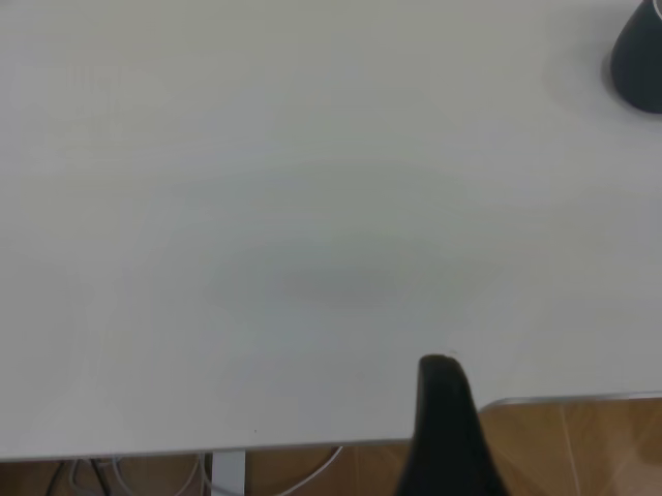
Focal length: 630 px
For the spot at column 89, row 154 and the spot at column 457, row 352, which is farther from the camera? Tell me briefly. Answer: The spot at column 89, row 154 is the farther one.
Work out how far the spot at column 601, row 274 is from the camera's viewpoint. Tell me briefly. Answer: Roughly 49.4 centimeters from the viewpoint.
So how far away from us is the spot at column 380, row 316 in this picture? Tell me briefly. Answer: I'd estimate 48.1 centimeters.
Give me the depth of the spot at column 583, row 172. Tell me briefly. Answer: Maybe 53.2 centimeters.
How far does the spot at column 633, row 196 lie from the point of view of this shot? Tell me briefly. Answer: Maybe 52.2 centimeters.
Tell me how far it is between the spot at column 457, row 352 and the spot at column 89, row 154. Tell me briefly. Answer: It's about 34.7 centimeters.
